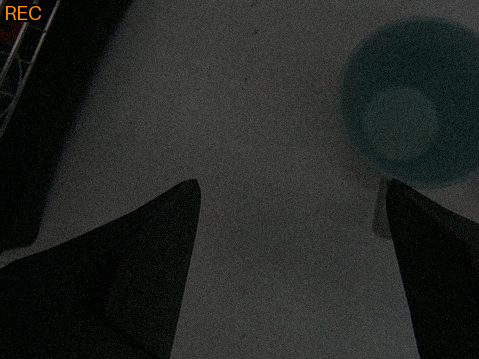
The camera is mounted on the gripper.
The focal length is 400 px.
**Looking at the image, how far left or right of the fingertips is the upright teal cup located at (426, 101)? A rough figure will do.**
Right: 112 millimeters

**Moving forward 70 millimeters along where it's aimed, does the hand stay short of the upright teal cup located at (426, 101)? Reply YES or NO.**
YES

